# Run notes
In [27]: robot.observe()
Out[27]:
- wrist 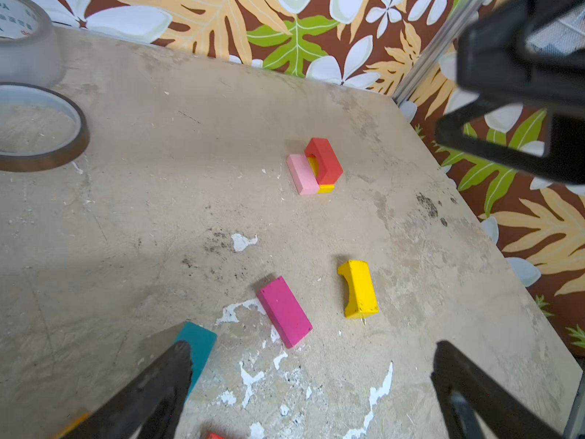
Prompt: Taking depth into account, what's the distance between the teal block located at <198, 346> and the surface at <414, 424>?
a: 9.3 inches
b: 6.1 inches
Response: a

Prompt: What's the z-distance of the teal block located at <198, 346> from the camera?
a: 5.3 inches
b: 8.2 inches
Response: b

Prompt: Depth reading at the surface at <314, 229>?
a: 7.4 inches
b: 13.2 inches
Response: b

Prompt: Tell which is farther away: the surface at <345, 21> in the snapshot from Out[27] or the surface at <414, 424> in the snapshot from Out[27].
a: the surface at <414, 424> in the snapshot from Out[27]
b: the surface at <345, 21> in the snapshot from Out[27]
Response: b

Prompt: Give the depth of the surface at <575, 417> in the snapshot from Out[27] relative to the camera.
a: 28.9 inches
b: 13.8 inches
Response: b

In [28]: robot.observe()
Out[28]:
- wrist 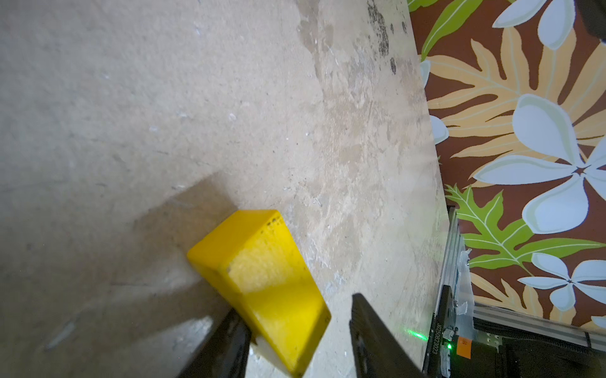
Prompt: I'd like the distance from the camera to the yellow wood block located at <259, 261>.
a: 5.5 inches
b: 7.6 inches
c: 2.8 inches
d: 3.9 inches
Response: c

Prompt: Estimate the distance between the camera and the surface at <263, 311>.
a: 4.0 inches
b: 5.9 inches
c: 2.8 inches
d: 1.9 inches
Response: c

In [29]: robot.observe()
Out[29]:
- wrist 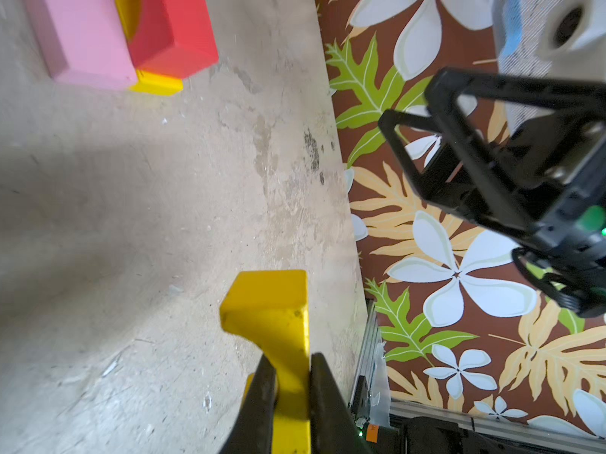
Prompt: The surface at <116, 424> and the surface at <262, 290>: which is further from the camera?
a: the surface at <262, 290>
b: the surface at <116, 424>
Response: b

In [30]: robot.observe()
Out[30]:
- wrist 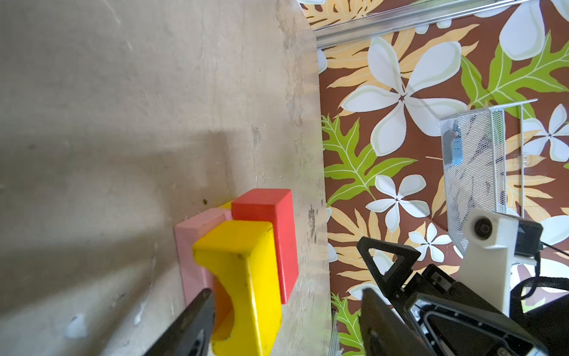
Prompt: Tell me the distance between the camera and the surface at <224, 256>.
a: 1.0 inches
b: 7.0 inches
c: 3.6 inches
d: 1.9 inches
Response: c

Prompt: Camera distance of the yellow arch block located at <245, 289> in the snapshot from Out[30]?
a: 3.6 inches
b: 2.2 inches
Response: a

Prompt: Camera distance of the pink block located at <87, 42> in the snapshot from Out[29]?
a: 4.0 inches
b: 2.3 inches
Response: a

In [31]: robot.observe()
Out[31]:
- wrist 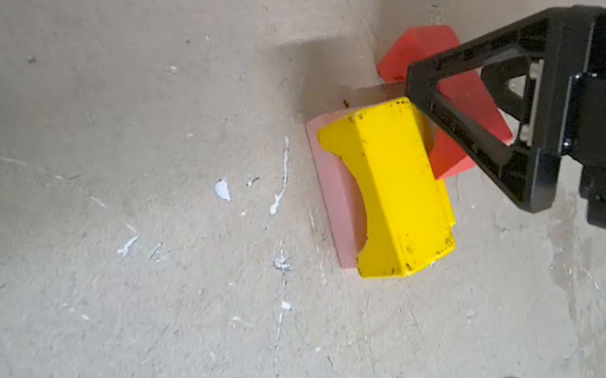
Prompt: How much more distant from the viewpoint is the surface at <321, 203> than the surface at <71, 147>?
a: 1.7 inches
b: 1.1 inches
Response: a

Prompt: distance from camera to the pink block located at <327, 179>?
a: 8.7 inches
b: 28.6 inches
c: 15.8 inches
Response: a

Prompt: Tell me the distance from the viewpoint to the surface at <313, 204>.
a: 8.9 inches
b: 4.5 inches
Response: a

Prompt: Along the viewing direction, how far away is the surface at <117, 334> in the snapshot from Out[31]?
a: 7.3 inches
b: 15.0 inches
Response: a

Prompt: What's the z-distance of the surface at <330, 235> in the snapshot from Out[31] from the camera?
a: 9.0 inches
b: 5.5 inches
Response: a

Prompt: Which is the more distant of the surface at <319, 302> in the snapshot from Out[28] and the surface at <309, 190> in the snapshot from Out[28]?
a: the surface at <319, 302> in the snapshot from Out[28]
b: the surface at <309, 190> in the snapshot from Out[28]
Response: b

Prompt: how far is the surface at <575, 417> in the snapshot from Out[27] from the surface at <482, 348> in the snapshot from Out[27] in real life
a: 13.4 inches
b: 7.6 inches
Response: b

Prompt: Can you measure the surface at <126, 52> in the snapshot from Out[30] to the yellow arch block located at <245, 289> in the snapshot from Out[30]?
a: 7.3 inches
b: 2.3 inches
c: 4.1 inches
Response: c

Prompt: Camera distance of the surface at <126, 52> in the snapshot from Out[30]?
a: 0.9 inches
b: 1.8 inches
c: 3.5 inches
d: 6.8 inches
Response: c

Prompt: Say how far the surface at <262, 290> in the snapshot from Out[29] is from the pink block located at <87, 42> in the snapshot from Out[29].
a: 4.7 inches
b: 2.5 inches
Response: a

